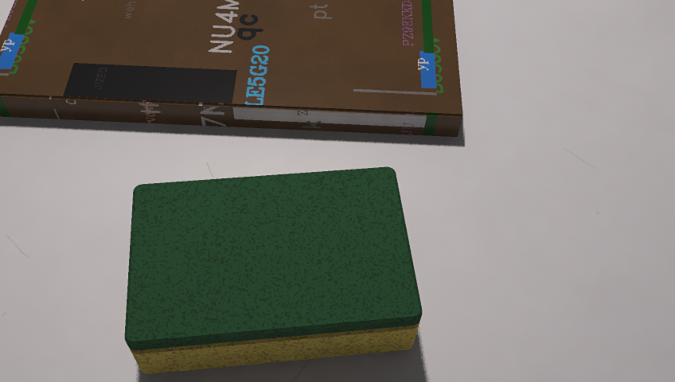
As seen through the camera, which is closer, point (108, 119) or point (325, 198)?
point (325, 198)

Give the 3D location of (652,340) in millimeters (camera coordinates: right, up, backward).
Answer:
(113, -54, -260)

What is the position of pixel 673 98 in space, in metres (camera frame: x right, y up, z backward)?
(0.152, 0.042, -0.327)

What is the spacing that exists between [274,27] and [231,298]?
142mm

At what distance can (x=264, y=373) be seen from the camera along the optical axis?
24.9cm

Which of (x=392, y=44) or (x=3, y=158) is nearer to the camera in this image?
(x=3, y=158)

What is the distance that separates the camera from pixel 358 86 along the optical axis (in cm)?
30.7

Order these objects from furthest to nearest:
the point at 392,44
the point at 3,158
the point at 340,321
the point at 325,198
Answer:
the point at 392,44 → the point at 3,158 → the point at 325,198 → the point at 340,321

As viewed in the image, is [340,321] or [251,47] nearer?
[340,321]

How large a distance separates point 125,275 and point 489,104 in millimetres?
171

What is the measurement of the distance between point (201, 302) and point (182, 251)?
0.067 feet

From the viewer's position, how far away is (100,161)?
29.7 centimetres

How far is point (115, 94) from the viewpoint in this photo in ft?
0.98

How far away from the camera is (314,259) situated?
243 millimetres

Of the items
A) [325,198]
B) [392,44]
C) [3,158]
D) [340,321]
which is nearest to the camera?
[340,321]

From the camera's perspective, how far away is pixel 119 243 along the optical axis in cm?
27.6

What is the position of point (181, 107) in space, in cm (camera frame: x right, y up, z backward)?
(-6.5, 3.5, -30.1)

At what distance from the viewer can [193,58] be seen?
0.31 m

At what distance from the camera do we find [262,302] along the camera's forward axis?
23.3cm

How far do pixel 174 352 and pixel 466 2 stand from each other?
226mm

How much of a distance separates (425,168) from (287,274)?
8.9 cm

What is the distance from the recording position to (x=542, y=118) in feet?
1.04

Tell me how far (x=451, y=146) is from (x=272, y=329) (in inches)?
4.83
